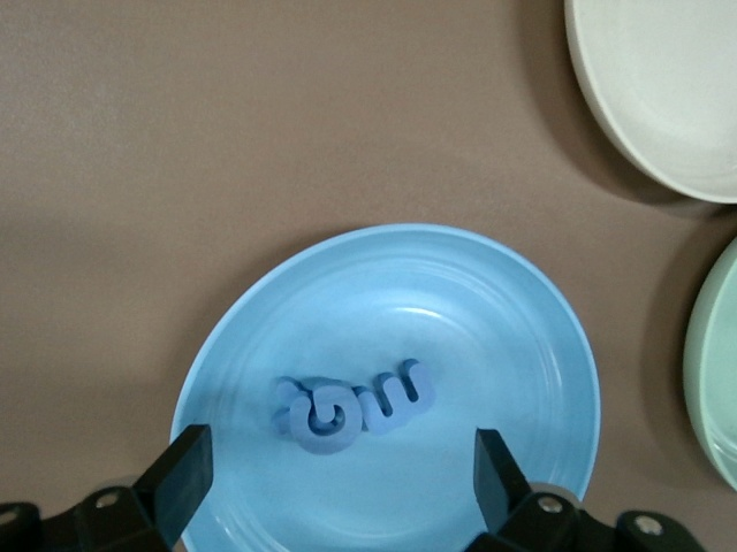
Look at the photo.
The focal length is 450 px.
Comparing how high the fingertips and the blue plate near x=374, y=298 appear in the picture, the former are lower.
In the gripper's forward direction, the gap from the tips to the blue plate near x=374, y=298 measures 5 centimeters.
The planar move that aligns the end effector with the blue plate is 1 centimeter to the right and 5 centimeters up.
